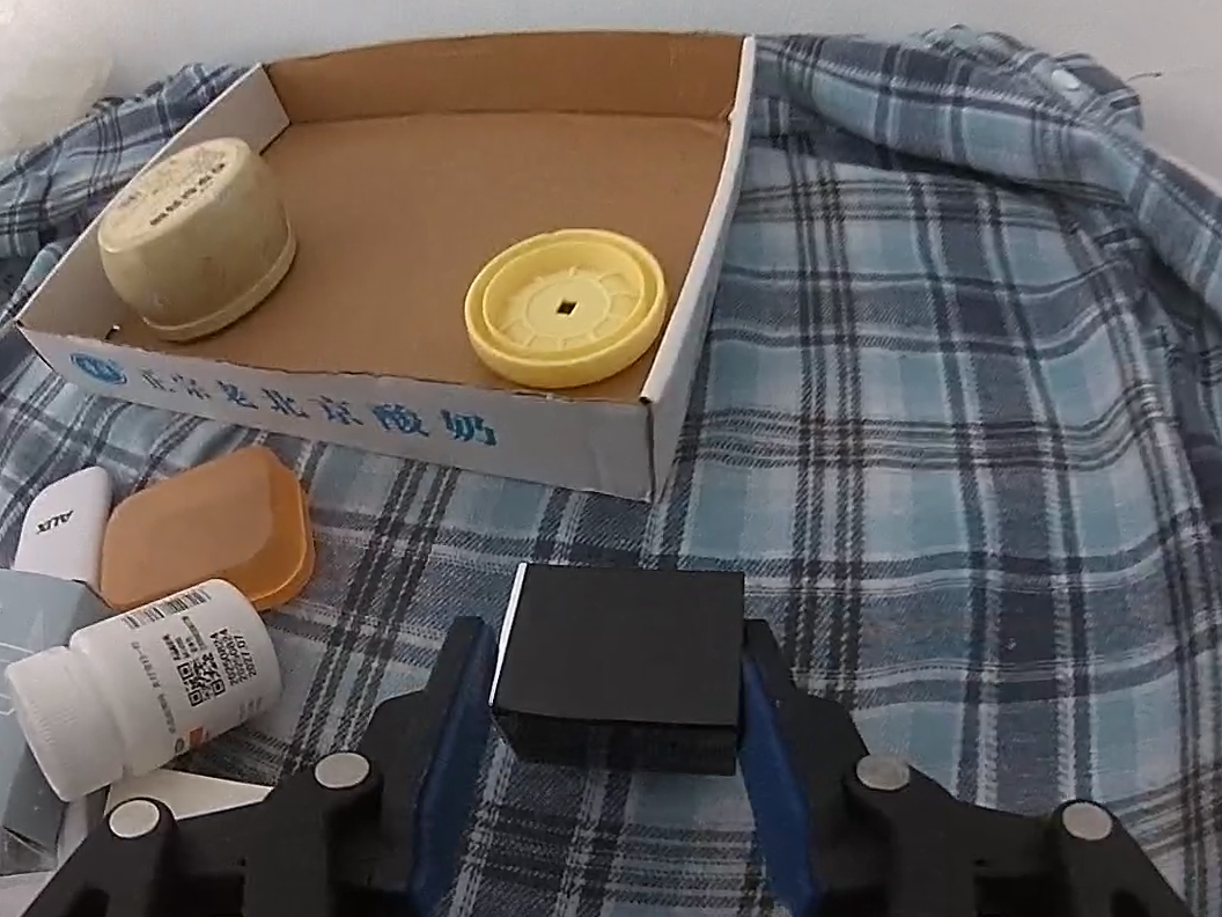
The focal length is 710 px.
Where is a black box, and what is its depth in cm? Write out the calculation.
Position in the image: (613, 660)
Edge pixels: (499, 663), (738, 673)
Apparent span = sqrt((738 - 499)**2 + (673 - 663)**2) = 239 px
True span ~ 3.8 cm
Depth = focal length * true span / apparent span = 710 * 3.8 / 239 = 11.3 cm
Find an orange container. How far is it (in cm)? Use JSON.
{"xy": [228, 519], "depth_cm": 15.9}
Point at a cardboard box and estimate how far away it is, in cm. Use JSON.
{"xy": [414, 159], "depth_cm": 27.4}
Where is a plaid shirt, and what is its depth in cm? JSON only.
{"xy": [1057, 477], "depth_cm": 16.0}
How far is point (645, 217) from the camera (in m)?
0.235
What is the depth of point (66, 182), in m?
0.285
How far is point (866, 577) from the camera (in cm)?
15.3
